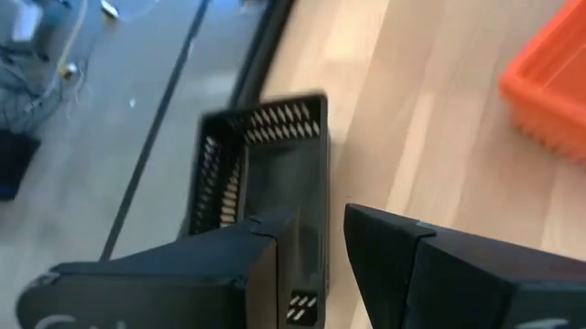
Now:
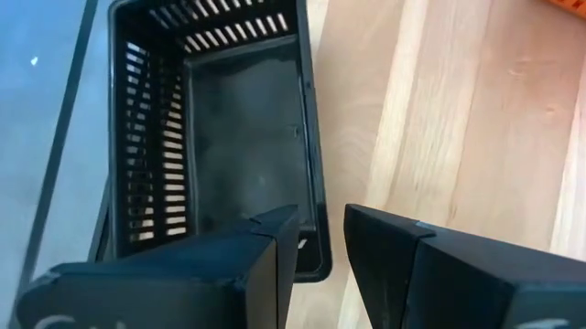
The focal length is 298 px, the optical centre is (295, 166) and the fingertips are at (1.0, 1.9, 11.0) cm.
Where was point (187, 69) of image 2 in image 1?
[245, 154]
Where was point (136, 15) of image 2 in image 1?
[217, 122]
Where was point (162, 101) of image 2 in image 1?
[226, 173]
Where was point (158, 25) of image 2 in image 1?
[230, 127]
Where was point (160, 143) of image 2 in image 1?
[221, 202]
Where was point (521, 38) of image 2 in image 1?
[503, 154]
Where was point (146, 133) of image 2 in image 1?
[211, 195]
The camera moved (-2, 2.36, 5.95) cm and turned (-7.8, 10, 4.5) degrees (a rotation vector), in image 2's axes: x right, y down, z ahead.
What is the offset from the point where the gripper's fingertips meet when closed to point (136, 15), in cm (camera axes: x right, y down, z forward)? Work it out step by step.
In image 1: (217, 122)
Lens distortion: small
With the camera's turn undone = (217, 122) rotated by (7.8, -10, -4.5) degrees = (149, 84)
Parallax in y = 84 - 15 = 69 px
Pixels from centre = 84 - 166 = -82 px
Depth = (focal length · move down - pixels from centre · move ahead) / parallax = (298 · 2.36 - (-82) · 5.95) / 69 = (703.28 - (-487.9)) / 69 = 1191.18 / 69 = 17.3 cm
Right of the camera ≈ -9.4 cm
Down from the camera ≈ -9.0 cm
Offset = (right, down, depth) - fingertips = (-9.4, -9.0, 17.3) - (1.0, 1.9, 11.0) = (-10.4, -10.9, 6.3) cm
Between the fingers? no
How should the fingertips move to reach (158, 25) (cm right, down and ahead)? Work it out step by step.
In image 1: (230, 127)
Lens distortion: small
With the camera's turn undone = (230, 127) rotated by (7.8, -10, -4.5) degrees = (165, 89)
Parallax in y = 89 - 25 = 64 px
Pixels from centre = 89 - 166 = -77 px
Depth = (focal length · move down - pixels from centre · move ahead) / parallax = (298 · 2.36 - (-77) · 5.95) / 64 = (703.28 - (-458.15)) / 64 = 1161.43 / 64 = 18.1 cm
Right of the camera ≈ -8.4 cm
Down from the camera ≈ -8.7 cm
Offset = (right, down, depth) - fingertips = (-8.4, -8.7, 18.1) - (1.0, 1.9, 11.0) = (-9.4, -10.6, 7.1) cm
Between the fingers? no
